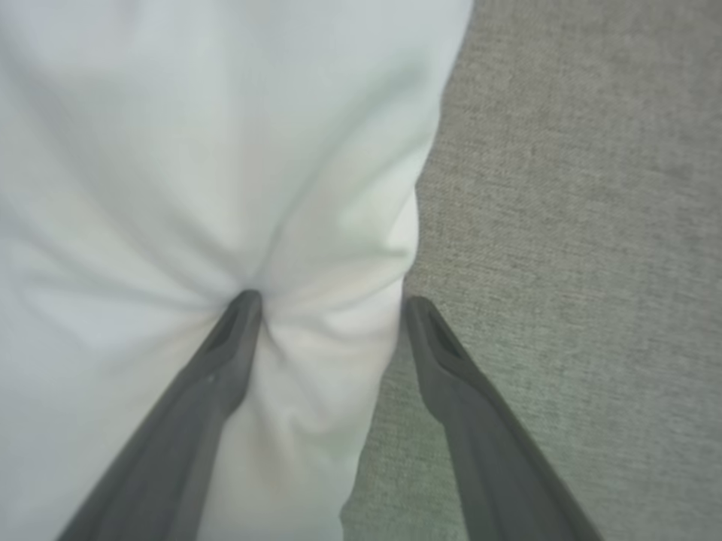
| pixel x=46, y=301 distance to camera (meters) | 0.09 |
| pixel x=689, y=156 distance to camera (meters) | 0.11 |
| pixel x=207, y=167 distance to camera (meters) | 0.10 |
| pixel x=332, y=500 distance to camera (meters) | 0.10 |
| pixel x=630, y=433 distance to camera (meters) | 0.11 |
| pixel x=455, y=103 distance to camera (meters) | 0.10 |
